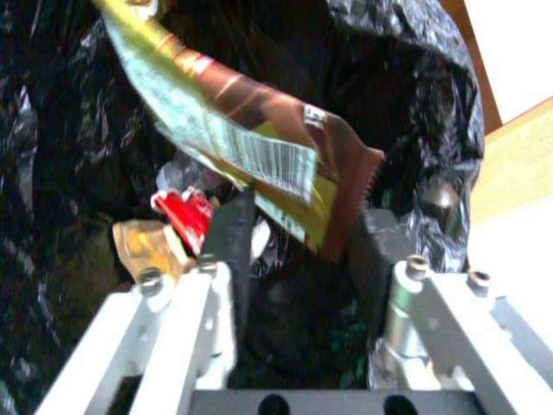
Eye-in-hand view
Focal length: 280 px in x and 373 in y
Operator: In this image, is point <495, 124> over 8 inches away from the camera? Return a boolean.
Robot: True
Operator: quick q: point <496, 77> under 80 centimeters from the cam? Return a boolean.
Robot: True
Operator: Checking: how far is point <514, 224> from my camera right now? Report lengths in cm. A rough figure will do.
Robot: 67 centimeters
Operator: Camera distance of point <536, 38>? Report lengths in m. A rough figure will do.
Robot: 0.41 meters
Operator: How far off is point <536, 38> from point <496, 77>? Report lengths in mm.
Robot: 55 millimeters
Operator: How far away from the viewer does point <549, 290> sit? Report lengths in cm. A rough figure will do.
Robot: 61 centimeters
